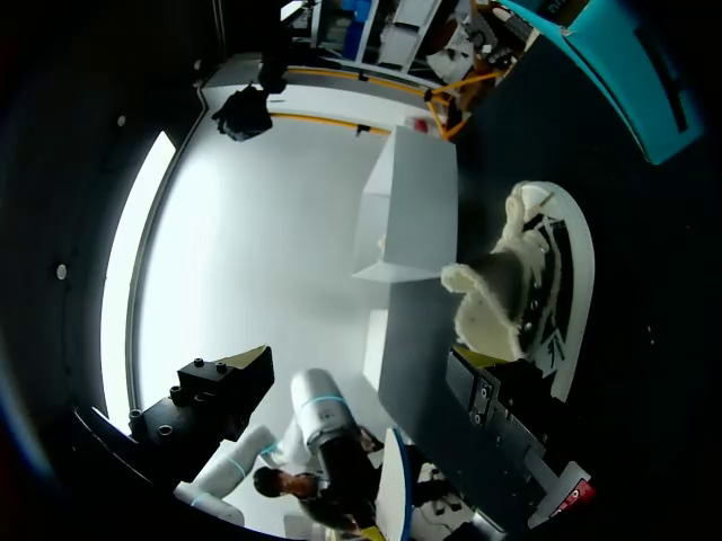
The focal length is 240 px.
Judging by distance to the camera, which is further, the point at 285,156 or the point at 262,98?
the point at 285,156

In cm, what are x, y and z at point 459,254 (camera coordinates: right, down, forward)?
(17.6, -2.4, 40.4)

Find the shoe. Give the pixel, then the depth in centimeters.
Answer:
(509, 299), 14.0 centimeters

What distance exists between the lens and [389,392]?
24.50 inches

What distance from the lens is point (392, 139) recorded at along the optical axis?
0.464 m

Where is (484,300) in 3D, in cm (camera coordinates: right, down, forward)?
(11.5, 3.1, 20.1)

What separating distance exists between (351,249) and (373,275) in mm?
1097

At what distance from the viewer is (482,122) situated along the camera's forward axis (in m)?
0.344

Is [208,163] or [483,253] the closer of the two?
[483,253]

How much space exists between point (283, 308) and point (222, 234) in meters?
0.703

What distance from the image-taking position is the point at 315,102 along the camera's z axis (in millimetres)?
1748

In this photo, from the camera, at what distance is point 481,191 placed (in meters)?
0.354

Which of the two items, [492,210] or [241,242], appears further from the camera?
[241,242]

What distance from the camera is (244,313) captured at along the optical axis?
1.476 meters

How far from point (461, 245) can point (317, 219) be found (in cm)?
139.8

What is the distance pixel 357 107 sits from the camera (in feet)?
5.911

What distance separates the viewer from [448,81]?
1669mm

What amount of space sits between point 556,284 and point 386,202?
0.680 meters
